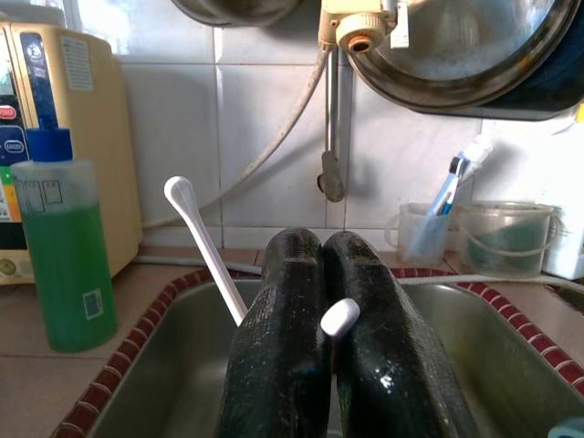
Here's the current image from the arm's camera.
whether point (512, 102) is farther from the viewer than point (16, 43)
yes
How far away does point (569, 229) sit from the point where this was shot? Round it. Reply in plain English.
The distance from the camera to point (569, 229) is 48cm.
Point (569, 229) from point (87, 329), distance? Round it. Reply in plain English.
The distance from point (569, 229) to point (87, 329) is 58cm.
